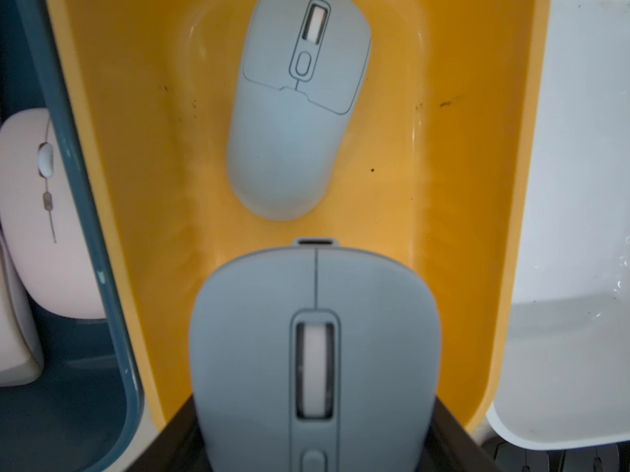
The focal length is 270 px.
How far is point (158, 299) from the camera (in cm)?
12.5
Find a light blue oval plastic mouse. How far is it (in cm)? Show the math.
Pixel: (308, 41)
Endpoints: (236, 87), (350, 115)
Apparent size = √((350 − 236)² + (115 − 87)²) = 117 px
True size ≈ 5.3 cm
Distance from the camera = focal length × true size / apparent size = 270 × 5.3 / 117 = 12.2 cm
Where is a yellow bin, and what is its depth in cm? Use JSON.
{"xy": [422, 201], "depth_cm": 16.7}
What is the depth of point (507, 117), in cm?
10.5
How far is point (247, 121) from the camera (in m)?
0.123
